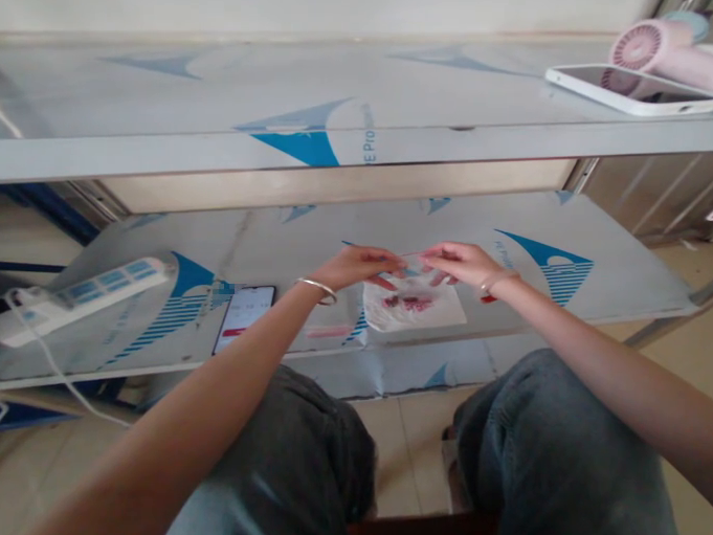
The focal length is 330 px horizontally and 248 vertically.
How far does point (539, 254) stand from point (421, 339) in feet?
1.137

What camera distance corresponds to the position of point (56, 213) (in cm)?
82.0

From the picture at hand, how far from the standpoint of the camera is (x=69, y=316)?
2.103 ft

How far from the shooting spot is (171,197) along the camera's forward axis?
2.901 ft

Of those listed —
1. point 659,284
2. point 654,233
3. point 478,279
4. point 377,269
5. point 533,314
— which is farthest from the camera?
point 654,233

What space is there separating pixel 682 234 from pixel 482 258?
5.265ft

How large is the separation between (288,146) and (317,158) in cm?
2.1

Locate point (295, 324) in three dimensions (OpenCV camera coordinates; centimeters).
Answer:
(-5.5, 7.0, 35.1)

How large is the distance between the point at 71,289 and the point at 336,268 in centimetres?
53.6

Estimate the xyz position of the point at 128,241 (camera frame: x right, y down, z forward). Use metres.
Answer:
(-0.486, -0.085, 0.818)

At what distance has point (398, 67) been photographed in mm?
381

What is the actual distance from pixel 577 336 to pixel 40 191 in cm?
101.6

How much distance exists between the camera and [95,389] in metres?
0.916

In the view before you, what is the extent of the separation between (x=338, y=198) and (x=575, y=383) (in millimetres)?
729

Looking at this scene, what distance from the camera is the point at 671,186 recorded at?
1.020 metres

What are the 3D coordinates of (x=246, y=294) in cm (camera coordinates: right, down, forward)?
(-19.2, 6.0, 66.3)

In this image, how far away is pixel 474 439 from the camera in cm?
47.4

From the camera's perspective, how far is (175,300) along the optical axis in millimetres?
678

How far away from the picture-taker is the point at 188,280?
2.336 feet

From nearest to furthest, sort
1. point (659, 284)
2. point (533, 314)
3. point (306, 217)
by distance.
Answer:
1. point (533, 314)
2. point (659, 284)
3. point (306, 217)

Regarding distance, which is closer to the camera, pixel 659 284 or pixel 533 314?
pixel 533 314

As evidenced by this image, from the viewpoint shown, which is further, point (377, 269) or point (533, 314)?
point (377, 269)
